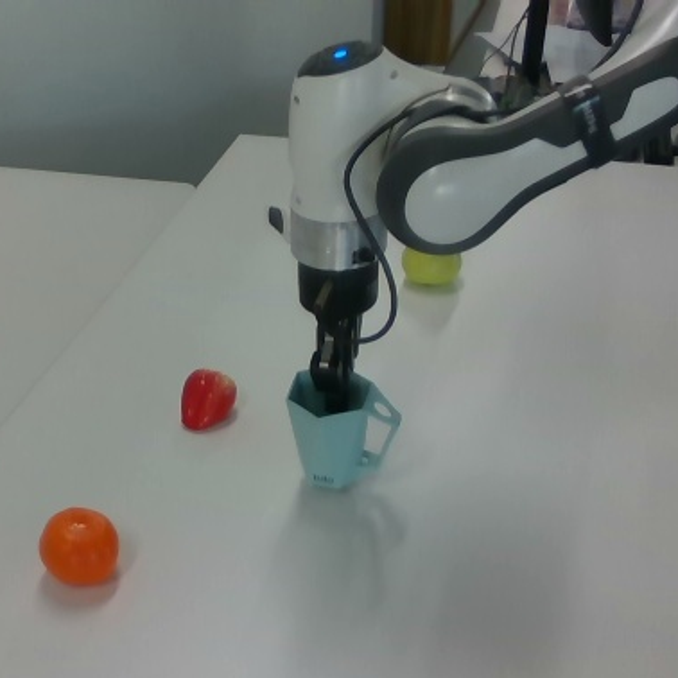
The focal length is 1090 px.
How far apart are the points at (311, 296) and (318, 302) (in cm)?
0.9
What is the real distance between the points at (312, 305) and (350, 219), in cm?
9.9
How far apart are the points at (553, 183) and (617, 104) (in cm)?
6.9
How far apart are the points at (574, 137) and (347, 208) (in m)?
0.201
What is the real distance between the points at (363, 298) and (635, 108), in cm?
28.9
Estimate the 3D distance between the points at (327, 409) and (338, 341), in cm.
10.1
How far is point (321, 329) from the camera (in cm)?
101.8
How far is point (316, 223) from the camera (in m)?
0.949
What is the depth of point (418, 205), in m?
0.828
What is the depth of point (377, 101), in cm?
88.8
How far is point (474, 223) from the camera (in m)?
0.832
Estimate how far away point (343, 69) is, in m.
0.873
